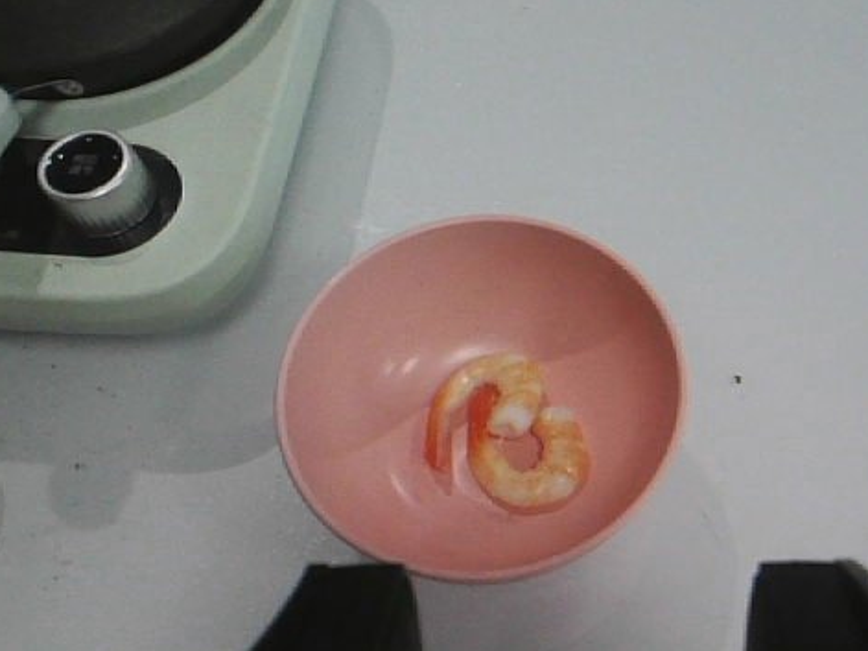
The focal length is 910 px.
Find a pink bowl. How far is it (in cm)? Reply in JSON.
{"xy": [450, 292], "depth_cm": 34.2}
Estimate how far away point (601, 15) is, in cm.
46.4
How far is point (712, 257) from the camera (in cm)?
39.4
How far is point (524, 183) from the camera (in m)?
0.413
